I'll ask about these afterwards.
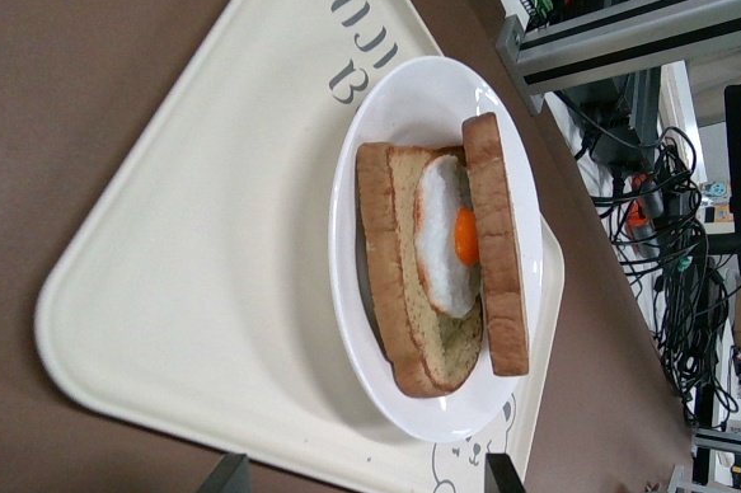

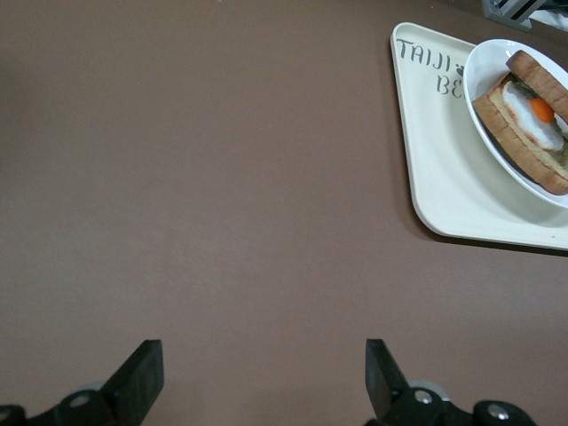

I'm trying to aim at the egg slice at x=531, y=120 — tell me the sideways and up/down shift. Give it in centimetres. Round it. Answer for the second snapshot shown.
27 centimetres right, 15 centimetres up
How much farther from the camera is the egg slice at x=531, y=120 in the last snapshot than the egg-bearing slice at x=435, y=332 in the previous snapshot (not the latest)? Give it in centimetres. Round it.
9 centimetres
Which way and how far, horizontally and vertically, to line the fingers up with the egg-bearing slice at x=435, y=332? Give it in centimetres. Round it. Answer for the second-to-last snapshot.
3 centimetres right, 3 centimetres up
